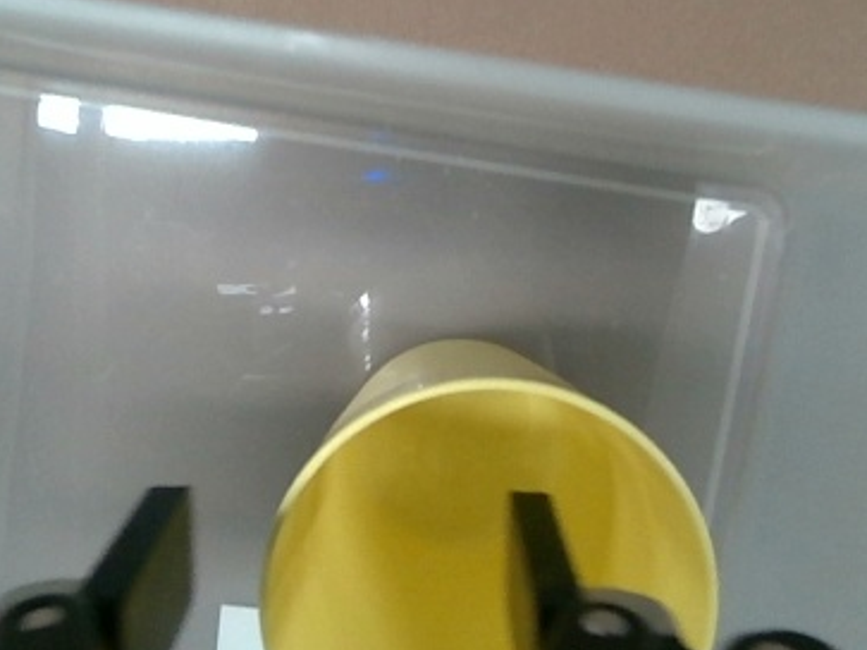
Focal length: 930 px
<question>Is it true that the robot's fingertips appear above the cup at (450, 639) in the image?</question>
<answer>Yes.</answer>
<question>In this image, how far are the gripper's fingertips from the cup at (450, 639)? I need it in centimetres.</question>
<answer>Something like 5.1 centimetres.</answer>
